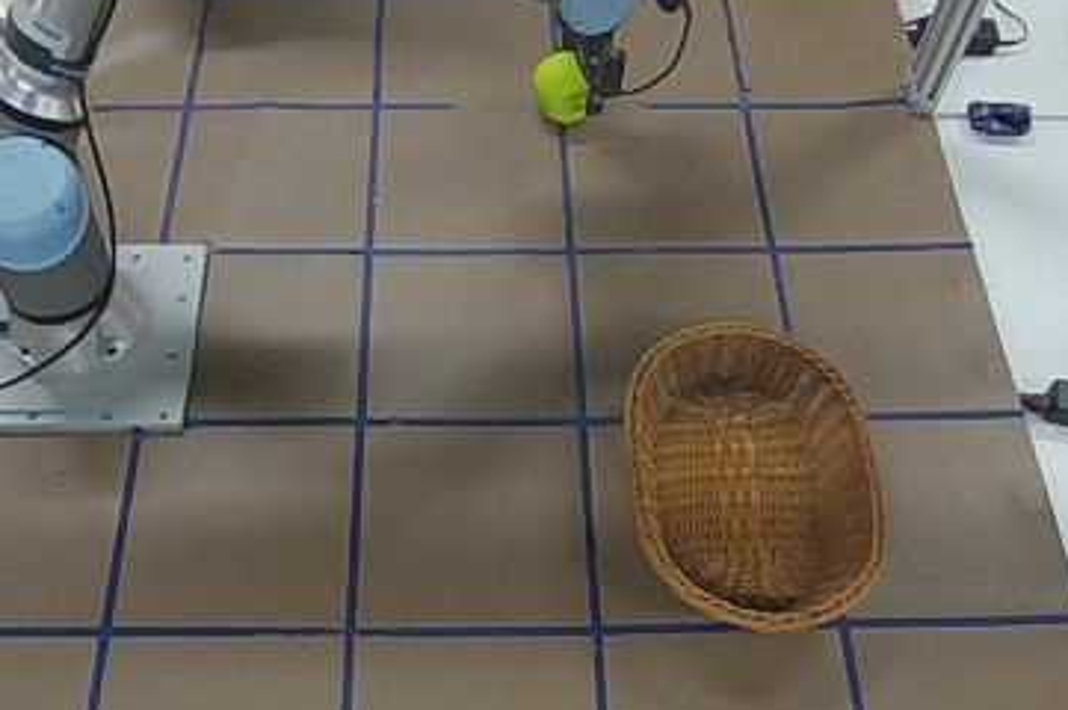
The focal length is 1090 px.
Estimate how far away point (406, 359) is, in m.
1.22
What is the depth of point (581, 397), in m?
1.19
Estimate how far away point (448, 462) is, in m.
1.16
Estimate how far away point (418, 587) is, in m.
1.09
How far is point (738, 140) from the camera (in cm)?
139.1
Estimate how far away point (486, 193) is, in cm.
134.7
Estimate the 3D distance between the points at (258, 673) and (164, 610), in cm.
11.9
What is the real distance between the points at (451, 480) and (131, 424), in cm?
35.2
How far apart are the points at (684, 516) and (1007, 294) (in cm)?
58.2
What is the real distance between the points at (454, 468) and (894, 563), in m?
0.46
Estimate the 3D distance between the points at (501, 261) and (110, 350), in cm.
45.7
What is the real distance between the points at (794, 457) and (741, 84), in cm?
58.0
